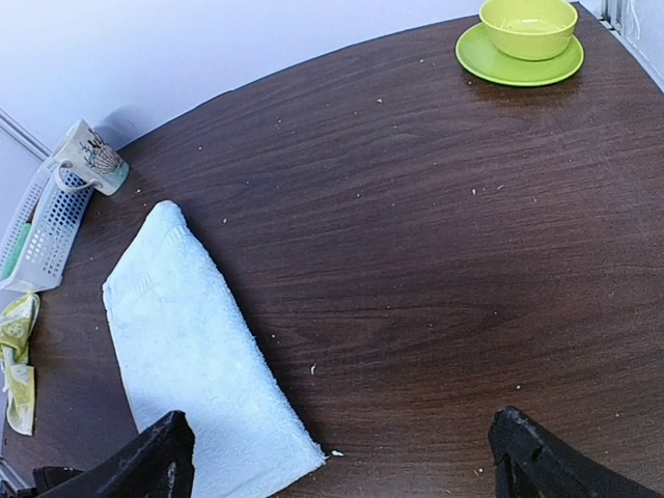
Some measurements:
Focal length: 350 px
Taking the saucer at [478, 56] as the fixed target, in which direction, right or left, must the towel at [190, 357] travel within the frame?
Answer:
right
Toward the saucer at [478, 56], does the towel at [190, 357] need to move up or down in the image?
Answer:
up
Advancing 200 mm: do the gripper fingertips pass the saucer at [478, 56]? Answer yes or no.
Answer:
no
